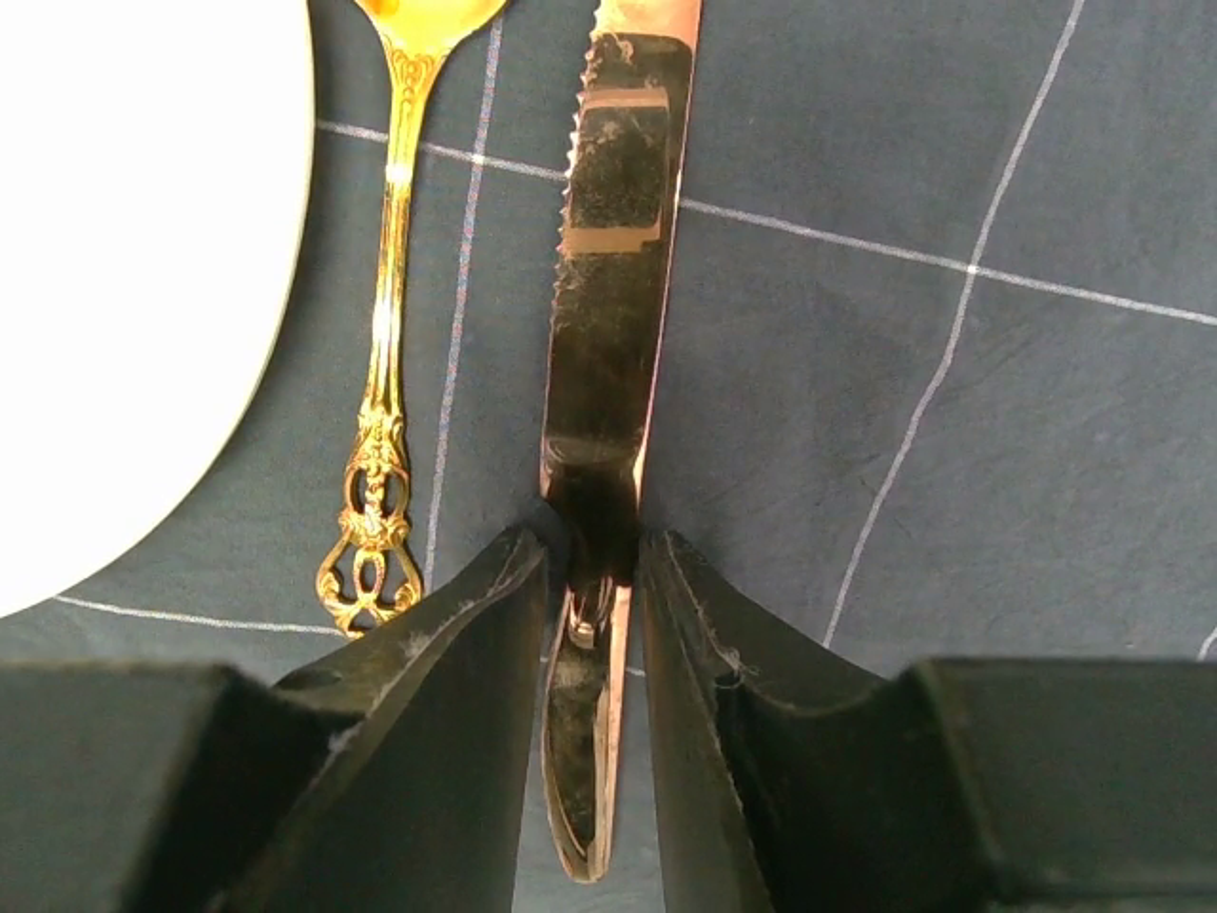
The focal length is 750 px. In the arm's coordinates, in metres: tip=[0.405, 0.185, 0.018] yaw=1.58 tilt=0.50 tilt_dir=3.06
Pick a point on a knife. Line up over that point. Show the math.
Knife: at (628, 141)
Going straight down, the gripper lands at: (591, 544)
Error right in the picture ≈ 0.006 m
Error up in the picture ≈ 0.074 m
Picture right, in the arm's axes = (cos(yaw), sin(yaw)) = (cos(1.58), sin(1.58)) = (-0.009, 1.000)
Picture up, in the arm's axes = (-sin(yaw), cos(yaw)) = (-1.000, -0.009)
Move = error right * picture right + error up * picture up = 0.006 * (-0.009, 1.000) + 0.074 * (-1.000, -0.009) = (-0.074, 0.005) m
Goal = tip + move = (0.405, 0.185) + (-0.074, 0.005) = (0.331, 0.190) m
Distance to move = sqrt((-0.074)^2 + 0.005^2) = 0.074 m
Lined up before the move (within 0.02 m)? 0.074 >= 0.02, so no
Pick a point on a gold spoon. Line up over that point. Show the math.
Gold spoon: at (421, 33)
Going straight down, the gripper lands at: (591, 544)
Error right in the picture ≈ -0.026 m
Error up in the picture ≈ 0.089 m
Picture right, in the arm's axes = (cos(yaw), sin(yaw)) = (cos(1.58), sin(1.58)) = (-0.009, 1.000)
Picture up, in the arm's axes = (-sin(yaw), cos(yaw)) = (-1.000, -0.009)
Move = error right * picture right + error up * picture up = -0.026 * (-0.009, 1.000) + 0.089 * (-1.000, -0.009) = (-0.089, -0.027) m
Goal = tip + move = (0.405, 0.185) + (-0.089, -0.027) = (0.316, 0.158) m
Distance to move = sqrt((-0.089)^2 + (-0.027)^2) = 0.093 m
Lined up before the move (within 0.02 m)? 0.093 >= 0.02, so no
